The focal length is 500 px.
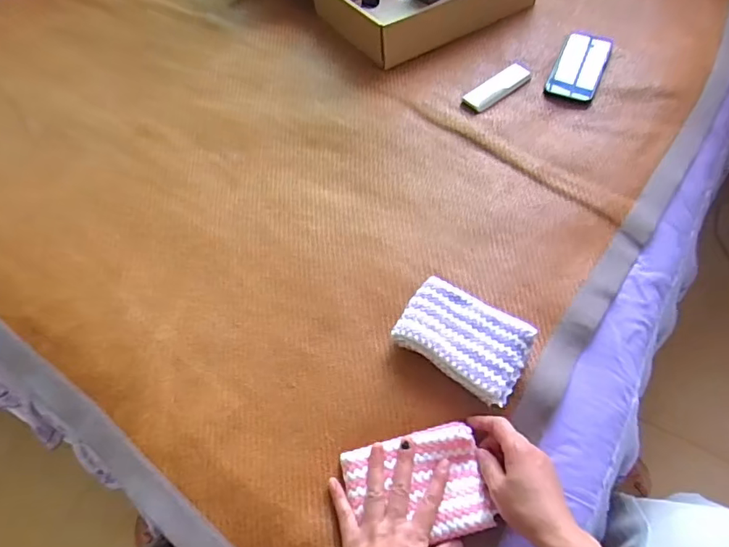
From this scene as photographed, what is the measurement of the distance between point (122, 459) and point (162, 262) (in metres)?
0.259

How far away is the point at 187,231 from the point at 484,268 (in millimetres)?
420

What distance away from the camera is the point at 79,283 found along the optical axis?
0.664m

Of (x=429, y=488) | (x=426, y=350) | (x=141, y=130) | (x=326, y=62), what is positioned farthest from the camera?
(x=326, y=62)

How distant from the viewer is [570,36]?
0.852 metres

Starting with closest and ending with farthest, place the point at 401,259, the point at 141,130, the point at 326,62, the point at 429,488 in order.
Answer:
the point at 429,488 → the point at 401,259 → the point at 141,130 → the point at 326,62

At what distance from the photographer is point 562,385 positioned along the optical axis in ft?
1.853

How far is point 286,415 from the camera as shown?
568mm

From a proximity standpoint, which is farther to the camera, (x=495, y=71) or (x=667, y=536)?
(x=495, y=71)

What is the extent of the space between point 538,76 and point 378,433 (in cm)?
65.1

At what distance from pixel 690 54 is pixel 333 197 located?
0.643 metres

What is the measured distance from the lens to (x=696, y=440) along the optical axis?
3.501 ft

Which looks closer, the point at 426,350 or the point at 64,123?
the point at 426,350

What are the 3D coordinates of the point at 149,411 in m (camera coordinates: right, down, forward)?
(-0.250, 0.160, 0.577)

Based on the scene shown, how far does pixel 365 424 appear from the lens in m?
0.562

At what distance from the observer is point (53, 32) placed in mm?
977

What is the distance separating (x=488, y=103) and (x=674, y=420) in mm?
846

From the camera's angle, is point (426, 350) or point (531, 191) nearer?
point (426, 350)

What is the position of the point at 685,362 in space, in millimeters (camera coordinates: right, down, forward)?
(709, 197, 1095)

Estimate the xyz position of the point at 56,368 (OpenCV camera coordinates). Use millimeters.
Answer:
(-380, 118, 612)

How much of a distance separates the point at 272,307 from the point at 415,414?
224 millimetres

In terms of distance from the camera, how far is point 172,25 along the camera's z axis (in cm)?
98.6

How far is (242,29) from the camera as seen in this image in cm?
97.3
